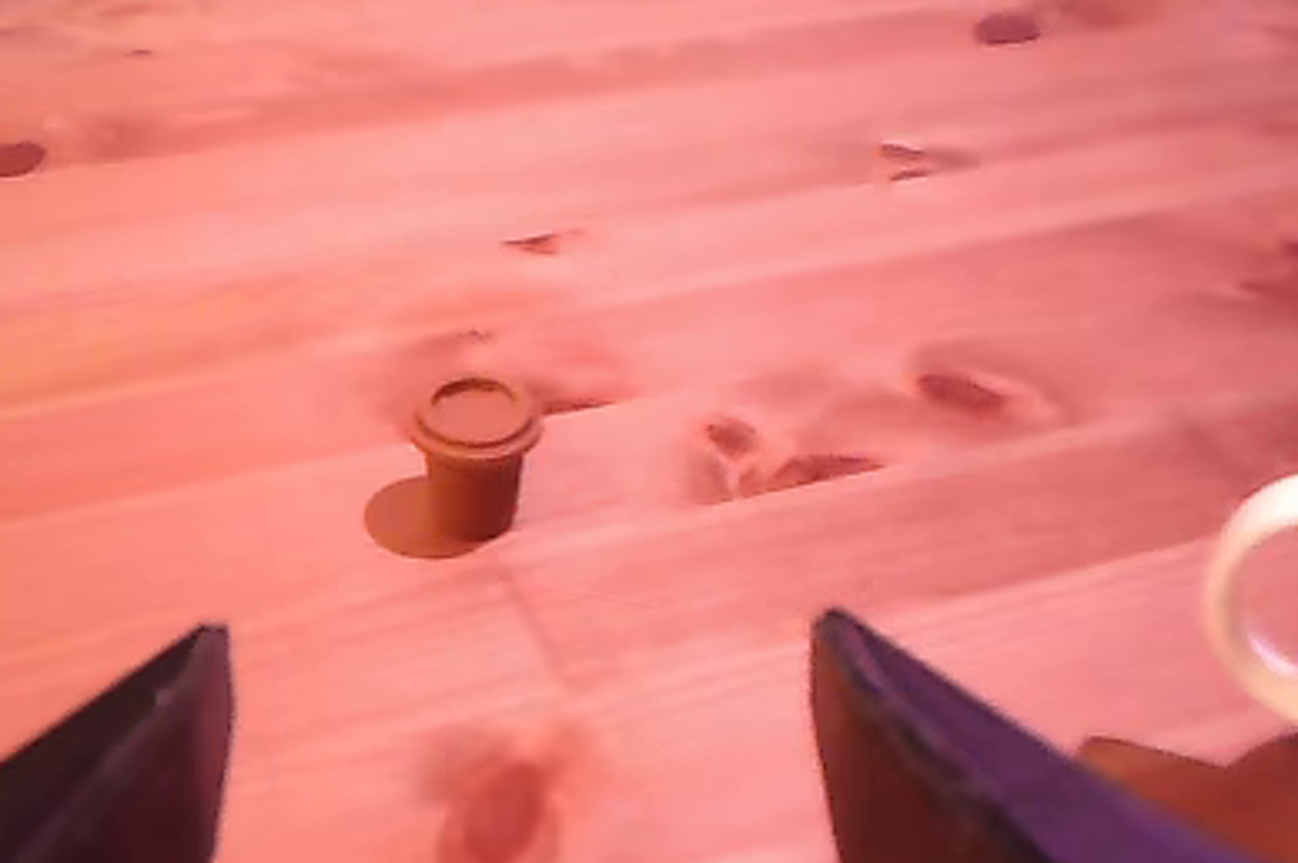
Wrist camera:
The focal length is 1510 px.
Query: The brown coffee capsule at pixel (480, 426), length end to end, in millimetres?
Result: Approx. 39mm.
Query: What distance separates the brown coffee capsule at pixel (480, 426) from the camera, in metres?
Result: Approx. 0.341m.
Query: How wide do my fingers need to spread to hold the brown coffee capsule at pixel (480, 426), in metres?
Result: Approx. 0.025m.
